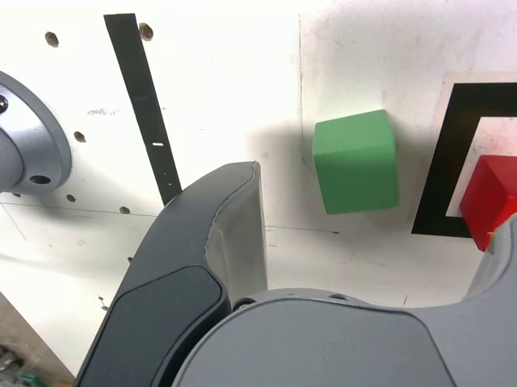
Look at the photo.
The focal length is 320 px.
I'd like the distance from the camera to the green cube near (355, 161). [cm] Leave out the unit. 15.6
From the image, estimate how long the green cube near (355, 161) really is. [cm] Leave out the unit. 5.5
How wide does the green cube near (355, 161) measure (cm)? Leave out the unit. 3.9
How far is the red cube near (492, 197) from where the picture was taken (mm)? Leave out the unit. 165
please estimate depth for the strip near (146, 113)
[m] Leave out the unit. 0.210
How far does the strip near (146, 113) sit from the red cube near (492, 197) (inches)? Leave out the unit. 8.3
